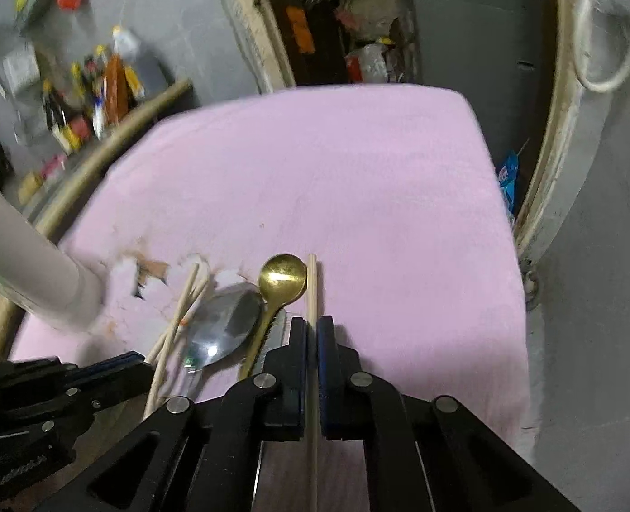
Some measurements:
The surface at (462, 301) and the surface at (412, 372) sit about 44 mm from each other.
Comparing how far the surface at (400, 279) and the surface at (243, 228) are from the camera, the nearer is the surface at (400, 279).
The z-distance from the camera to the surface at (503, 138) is 838 mm.
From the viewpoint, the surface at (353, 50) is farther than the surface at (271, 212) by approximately 1014 mm.
